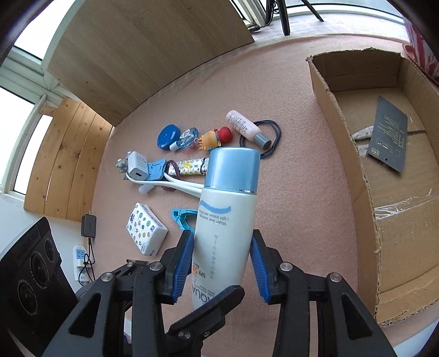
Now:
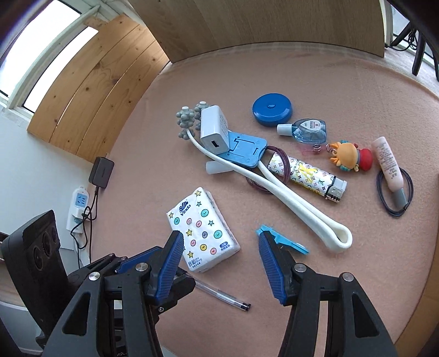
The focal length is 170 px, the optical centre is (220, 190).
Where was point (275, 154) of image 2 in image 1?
[170, 164]
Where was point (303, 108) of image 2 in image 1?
[186, 124]
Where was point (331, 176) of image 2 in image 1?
[201, 159]
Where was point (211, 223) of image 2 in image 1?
[144, 219]
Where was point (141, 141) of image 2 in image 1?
[108, 193]
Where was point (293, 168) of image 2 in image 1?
[180, 167]
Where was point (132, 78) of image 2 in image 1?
[89, 149]
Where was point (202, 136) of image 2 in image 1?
[129, 173]
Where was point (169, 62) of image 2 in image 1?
[113, 127]
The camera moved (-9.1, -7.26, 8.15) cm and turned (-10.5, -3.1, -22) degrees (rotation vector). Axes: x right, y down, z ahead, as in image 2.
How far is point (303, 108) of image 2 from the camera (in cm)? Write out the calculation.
Match in image 1: (186, 124)
Lens distortion: too large to triangulate
Depth ≈ 17.3 cm
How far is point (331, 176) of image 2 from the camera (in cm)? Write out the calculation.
Match in image 1: (201, 159)
Lens distortion: too large to triangulate
Depth ≈ 13.3 cm
